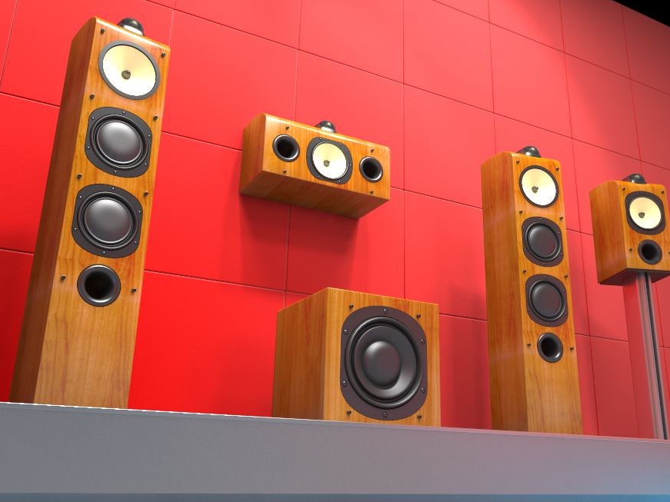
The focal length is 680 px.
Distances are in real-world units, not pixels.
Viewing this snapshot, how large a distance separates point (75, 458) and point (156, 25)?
170 centimetres

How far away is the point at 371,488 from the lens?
1523mm

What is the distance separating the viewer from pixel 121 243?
167 centimetres

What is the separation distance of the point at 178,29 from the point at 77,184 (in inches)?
43.1

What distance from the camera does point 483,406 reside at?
2.70 m

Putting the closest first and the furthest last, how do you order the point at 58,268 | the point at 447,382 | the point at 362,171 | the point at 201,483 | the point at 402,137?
1. the point at 201,483
2. the point at 58,268
3. the point at 362,171
4. the point at 447,382
5. the point at 402,137

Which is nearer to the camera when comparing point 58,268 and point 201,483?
point 201,483

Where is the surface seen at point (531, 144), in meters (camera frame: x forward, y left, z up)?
(3.23, -0.94, 0.51)

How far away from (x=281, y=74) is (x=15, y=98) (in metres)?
0.96

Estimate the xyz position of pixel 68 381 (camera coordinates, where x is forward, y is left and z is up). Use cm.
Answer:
(152, 58, -29)

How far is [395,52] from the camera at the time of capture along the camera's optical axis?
2.98 meters

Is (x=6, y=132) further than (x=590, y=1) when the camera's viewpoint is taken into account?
No

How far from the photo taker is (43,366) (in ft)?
4.90

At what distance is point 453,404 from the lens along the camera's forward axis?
2635 mm

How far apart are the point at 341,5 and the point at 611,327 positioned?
191cm

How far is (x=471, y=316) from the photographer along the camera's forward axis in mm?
2790

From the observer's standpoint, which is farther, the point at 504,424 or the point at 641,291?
the point at 641,291

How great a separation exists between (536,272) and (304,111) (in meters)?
1.08

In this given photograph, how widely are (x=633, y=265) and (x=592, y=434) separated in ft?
2.73

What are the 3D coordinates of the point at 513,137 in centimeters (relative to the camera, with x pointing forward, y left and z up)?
(318, -84, 54)

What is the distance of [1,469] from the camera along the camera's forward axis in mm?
1213

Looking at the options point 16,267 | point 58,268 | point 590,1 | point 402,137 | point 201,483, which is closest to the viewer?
point 201,483

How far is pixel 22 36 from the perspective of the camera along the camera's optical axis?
2.24 meters
